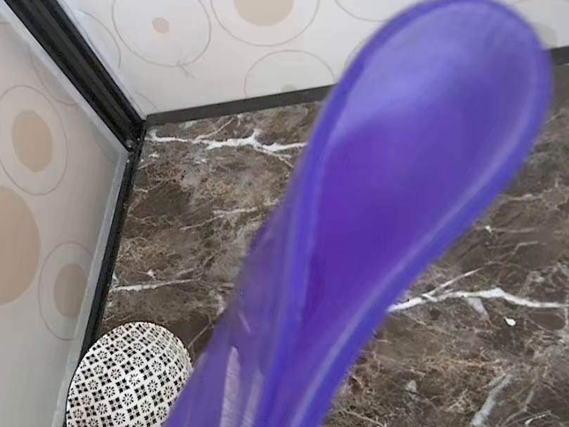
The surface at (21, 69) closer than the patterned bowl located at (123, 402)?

no

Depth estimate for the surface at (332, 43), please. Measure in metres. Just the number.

0.506

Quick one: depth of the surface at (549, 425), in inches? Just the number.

13.2

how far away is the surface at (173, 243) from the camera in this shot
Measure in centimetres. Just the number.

47.5

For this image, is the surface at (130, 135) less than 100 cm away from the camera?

yes

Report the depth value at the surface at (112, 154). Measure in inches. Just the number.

23.4

